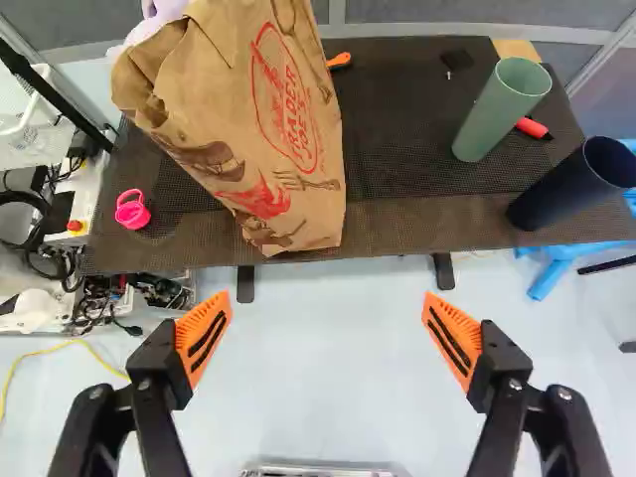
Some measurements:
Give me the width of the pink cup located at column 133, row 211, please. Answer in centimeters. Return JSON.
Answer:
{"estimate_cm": 6.0}
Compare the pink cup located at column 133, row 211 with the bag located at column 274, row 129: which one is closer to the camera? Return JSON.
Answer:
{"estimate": "bag"}
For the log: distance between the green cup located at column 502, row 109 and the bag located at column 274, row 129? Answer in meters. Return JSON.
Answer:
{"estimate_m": 0.369}
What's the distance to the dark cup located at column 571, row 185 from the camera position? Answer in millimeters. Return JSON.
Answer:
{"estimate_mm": 339}
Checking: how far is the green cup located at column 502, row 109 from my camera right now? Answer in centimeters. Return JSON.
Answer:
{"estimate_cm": 37.9}
